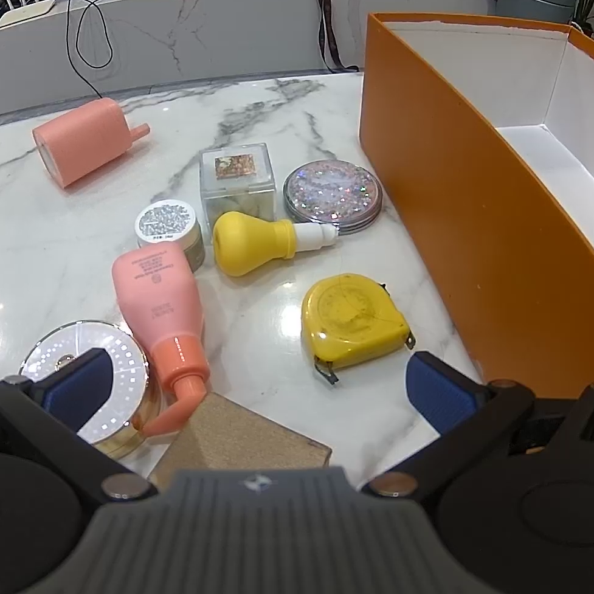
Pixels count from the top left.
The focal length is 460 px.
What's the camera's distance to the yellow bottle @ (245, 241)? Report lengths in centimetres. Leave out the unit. 26.5
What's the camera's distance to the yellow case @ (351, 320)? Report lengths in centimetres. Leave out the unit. 23.8
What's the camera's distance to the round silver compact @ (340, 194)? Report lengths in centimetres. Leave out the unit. 31.8
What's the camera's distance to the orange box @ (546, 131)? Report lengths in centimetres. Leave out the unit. 39.1
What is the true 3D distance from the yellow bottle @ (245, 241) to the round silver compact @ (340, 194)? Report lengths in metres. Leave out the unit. 0.090
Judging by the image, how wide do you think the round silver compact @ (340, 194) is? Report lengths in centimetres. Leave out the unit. 7.2
